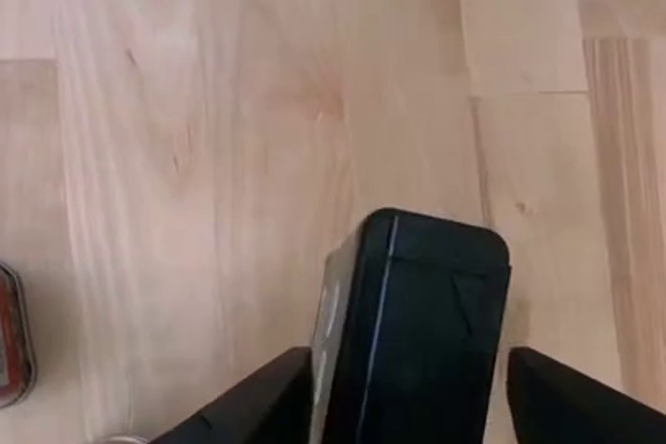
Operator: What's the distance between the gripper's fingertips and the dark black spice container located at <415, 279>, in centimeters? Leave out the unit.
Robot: 2.1
